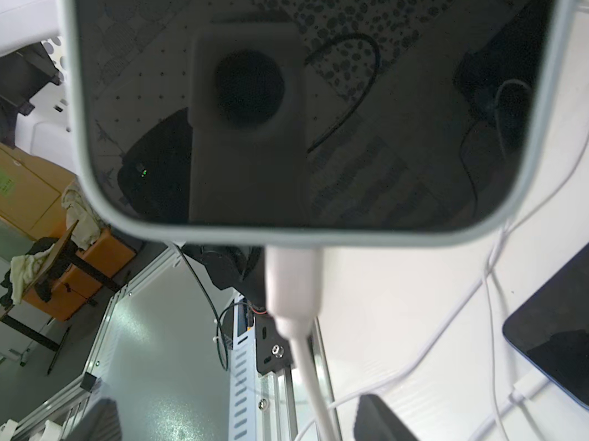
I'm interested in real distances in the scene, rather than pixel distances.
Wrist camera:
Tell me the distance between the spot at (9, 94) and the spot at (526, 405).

about 45.1 centimetres

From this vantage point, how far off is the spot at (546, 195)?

about 33.5 centimetres

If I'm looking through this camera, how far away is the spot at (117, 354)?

about 69.5 centimetres

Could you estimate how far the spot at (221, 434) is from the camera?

about 40.4 centimetres

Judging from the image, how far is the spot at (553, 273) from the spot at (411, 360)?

about 11.6 centimetres

